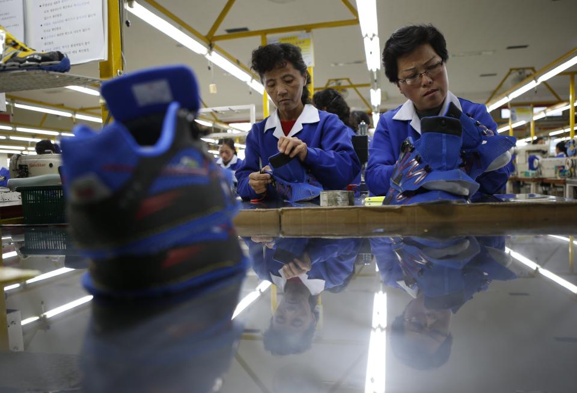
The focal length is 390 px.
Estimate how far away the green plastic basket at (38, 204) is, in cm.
146.8
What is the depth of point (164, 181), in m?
0.398
